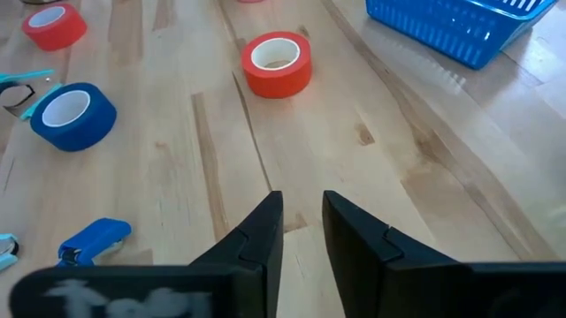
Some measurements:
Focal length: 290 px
### Passing an item from the spot of the red tape roll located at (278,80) to the spot of the blue stapler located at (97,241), which image direction does it move: left or right?
left

### Which way does the blue stapler slide in the picture if it's pulled toward the red tape roll, right or left?
right

### When handing tools across in bottom-to-top image order, which of the blue stapler or the red tape roll passes over first?
the blue stapler

